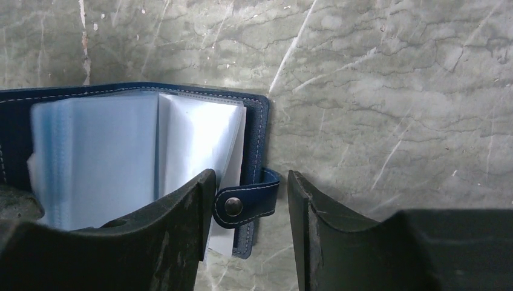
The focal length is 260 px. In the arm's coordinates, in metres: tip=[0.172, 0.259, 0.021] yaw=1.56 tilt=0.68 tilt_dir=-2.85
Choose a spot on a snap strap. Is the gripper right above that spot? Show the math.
Snap strap: at (245, 203)
Spot straight below the gripper: (251, 177)
Error right in the image ≈ 0.001 m
Error up in the image ≈ -0.009 m
Image right, in the arm's axes = (cos(yaw), sin(yaw)) = (cos(1.56), sin(1.56)) = (0.011, 1.000)
Image up, in the arm's axes = (-sin(yaw), cos(yaw)) = (-1.000, 0.011)
Move = error right × image right + error up × image up = 0.001 × (0.011, 1.000) + (-0.009) × (-1.000, 0.011) = (0.009, 0.001) m
Goal = tip + move = (0.172, 0.259) + (0.009, 0.001) = (0.181, 0.260) m
Distance to move = √(0.009² + 0.001²) = 0.009 m
Lined up (within 0.02 m)? 0.009 < 0.02, so yes
